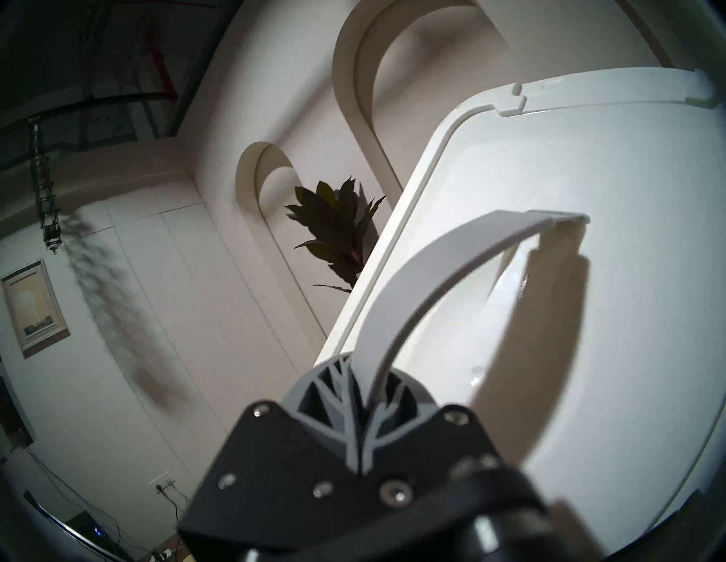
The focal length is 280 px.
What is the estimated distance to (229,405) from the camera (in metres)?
2.100

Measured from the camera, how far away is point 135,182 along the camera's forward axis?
81.54 inches

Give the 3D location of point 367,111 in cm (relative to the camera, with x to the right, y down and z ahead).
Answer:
(5.0, -95.4, 148.3)

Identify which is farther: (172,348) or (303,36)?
(172,348)

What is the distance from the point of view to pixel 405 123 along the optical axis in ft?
4.559

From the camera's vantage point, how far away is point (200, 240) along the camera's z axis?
2351 millimetres

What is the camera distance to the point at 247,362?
7.548 feet

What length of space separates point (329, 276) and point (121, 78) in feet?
9.343

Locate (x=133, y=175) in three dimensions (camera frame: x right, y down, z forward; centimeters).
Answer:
(-193.9, -90.1, 207.4)

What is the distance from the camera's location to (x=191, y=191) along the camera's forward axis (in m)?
2.429

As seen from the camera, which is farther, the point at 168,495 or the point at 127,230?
the point at 127,230

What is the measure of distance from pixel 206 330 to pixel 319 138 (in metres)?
1.712

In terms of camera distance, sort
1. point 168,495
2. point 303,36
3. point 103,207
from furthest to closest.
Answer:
point 103,207, point 168,495, point 303,36

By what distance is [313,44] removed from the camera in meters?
1.306

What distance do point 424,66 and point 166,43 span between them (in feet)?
7.516

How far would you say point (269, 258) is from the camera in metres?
2.337

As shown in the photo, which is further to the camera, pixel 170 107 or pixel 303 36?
pixel 170 107

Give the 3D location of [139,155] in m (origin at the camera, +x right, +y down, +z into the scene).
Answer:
(-1.976, -1.128, 2.156)

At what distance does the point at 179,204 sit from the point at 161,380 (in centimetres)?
150.4

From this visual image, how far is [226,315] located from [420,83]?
2185 millimetres

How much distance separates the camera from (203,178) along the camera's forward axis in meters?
2.431

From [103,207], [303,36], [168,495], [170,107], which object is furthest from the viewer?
[170,107]

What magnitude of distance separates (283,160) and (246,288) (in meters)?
1.183
